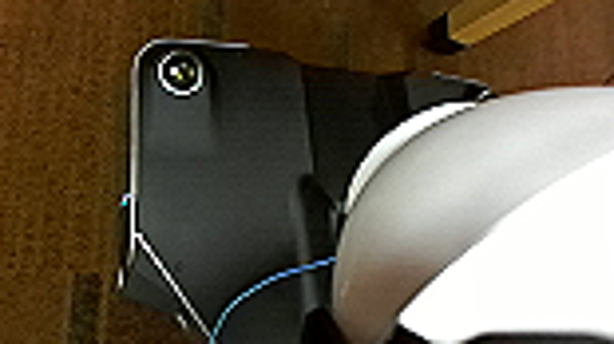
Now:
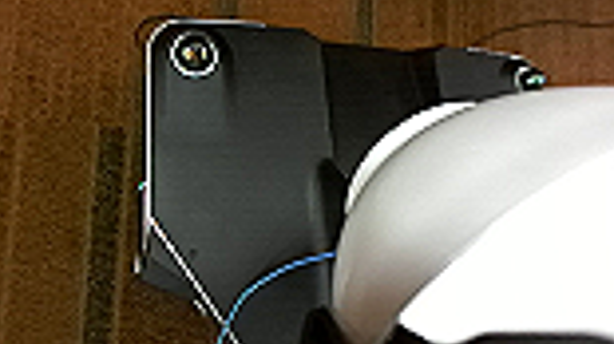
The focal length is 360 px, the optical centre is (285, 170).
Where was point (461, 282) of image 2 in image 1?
moved
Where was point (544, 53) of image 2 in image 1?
hidden
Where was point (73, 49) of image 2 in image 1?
[45, 195]
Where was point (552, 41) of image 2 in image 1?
hidden
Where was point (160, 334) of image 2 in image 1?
out of view
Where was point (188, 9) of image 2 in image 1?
hidden
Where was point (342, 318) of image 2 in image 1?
on the gripper
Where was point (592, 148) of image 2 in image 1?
on the gripper
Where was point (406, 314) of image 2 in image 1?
on the gripper
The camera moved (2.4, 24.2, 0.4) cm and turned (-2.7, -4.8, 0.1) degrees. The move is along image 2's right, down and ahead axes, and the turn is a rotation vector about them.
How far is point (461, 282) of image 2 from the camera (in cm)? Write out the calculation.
In image 1: it moved, so can't triangulate
Estimated depth ≈ 8.5 cm
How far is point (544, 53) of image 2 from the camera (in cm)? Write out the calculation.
In image 1: hidden, so can't triangulate
Estimated depth ≈ 108.7 cm
